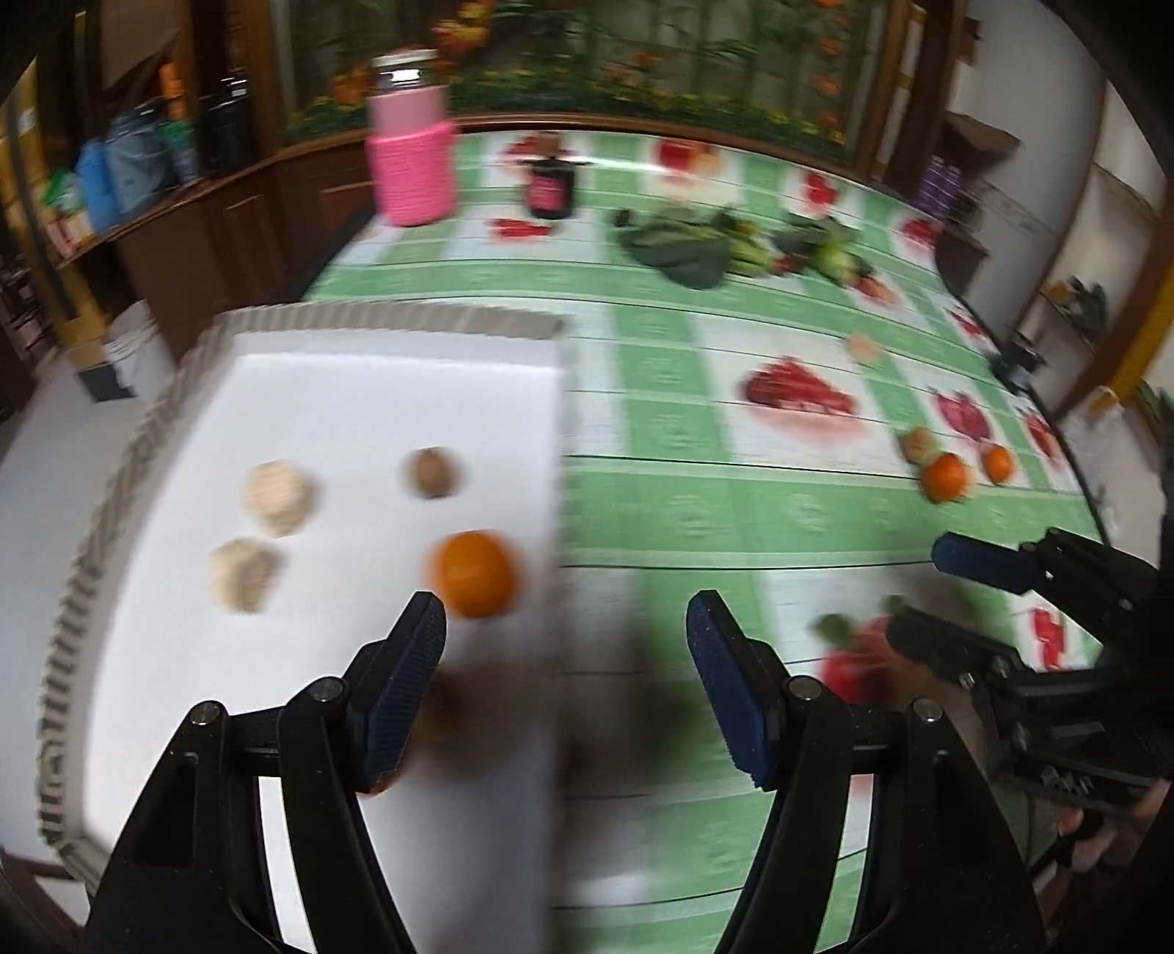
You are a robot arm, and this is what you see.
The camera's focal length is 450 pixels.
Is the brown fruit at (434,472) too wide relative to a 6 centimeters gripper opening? No.
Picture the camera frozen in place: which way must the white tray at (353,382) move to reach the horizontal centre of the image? Right.
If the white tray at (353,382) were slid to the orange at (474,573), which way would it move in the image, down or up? Down.
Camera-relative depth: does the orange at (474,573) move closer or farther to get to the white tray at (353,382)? Farther.
